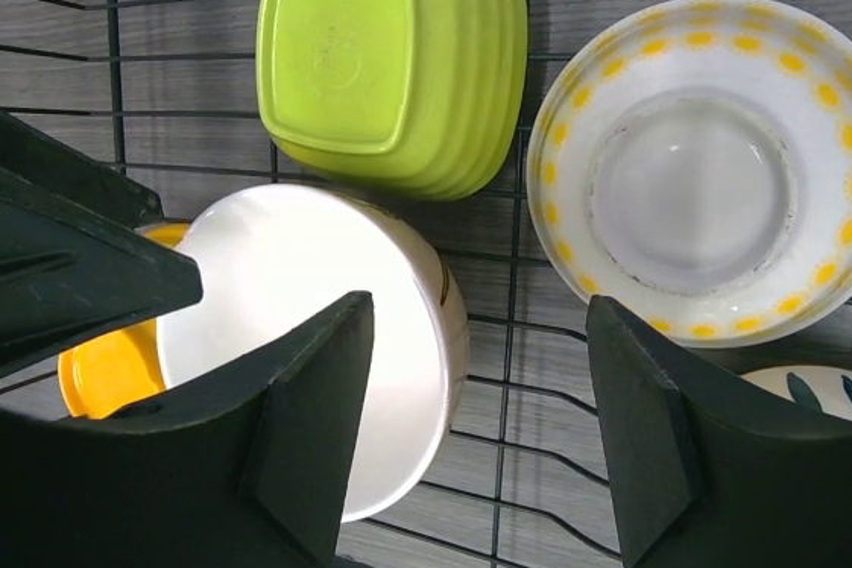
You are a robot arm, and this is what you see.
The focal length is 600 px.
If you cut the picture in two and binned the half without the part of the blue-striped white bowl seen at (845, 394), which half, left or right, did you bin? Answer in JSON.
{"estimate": "left"}

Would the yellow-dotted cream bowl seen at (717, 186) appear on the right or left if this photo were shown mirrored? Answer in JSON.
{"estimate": "left"}

